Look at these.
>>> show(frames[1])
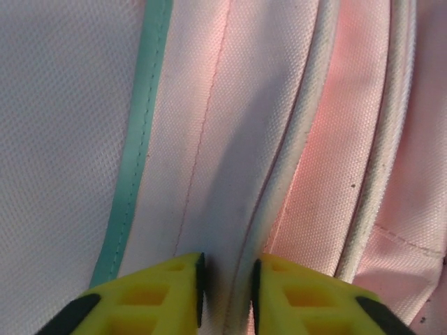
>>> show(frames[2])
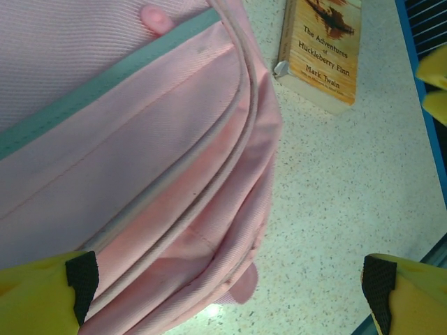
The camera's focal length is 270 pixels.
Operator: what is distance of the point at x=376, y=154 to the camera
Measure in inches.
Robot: 15.8
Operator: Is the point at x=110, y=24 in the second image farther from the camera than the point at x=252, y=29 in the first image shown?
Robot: yes
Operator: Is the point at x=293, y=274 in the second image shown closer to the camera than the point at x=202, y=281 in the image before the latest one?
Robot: no
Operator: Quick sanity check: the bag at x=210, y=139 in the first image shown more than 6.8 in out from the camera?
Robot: no
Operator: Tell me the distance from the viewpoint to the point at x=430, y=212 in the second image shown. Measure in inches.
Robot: 18.6
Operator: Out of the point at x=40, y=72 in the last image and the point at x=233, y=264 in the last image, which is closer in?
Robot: point at x=40, y=72 in the last image
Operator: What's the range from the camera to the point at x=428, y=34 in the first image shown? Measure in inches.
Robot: 3.1
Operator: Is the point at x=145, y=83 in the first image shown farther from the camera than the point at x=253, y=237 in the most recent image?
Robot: no
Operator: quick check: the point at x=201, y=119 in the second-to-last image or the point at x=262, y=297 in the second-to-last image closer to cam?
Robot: point at x=262, y=297 in the second-to-last image
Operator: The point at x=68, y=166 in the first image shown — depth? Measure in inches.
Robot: 3.7
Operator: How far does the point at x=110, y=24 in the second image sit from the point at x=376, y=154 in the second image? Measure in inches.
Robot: 15.3
